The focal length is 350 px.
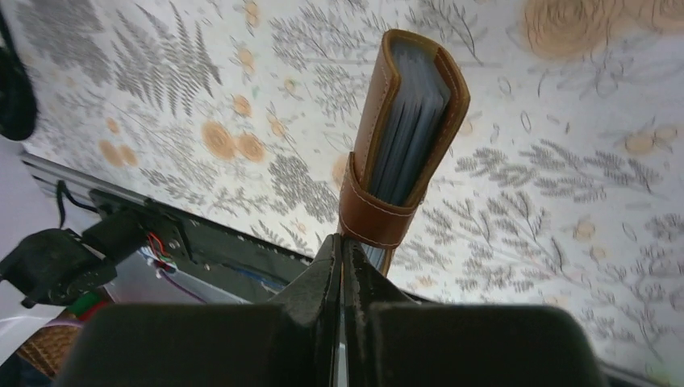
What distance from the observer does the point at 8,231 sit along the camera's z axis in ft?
2.053

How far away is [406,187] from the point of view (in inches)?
4.69

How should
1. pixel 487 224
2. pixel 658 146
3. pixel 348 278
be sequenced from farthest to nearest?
pixel 487 224, pixel 658 146, pixel 348 278

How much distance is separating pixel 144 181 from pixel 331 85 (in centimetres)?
32.3

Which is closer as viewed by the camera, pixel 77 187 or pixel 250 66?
pixel 250 66

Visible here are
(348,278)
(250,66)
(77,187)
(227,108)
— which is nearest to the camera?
(348,278)

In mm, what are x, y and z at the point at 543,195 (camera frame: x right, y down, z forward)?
(125, -1, 219)

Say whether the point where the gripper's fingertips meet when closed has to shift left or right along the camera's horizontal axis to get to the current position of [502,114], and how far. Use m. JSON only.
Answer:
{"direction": "right", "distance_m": 0.093}

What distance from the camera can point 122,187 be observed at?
0.485 metres

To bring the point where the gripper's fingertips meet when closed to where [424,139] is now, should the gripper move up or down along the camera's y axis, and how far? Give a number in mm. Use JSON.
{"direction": "up", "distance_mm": 36}

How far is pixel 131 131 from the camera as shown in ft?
1.308

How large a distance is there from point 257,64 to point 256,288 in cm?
28.8

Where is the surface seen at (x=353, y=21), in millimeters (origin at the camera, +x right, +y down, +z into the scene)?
(5, -110, 216)

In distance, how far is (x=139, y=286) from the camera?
26.57 inches

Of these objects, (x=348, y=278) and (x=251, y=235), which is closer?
(x=348, y=278)

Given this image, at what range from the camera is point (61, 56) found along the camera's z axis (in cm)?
38.4

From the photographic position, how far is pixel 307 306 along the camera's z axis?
7.4cm

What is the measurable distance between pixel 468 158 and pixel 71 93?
46.4 centimetres

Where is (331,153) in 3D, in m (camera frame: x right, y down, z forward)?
(-0.011, -0.035, 0.280)

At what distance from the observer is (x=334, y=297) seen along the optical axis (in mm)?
84

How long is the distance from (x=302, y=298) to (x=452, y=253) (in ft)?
0.726

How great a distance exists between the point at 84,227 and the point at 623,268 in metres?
0.789

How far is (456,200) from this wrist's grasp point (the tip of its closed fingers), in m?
0.130

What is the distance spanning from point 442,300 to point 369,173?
0.230m

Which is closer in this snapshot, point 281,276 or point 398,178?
point 398,178

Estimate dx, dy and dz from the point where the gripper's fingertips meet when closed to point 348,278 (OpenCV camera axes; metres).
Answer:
(0.002, 0.004, -0.055)

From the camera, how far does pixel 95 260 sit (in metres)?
0.426
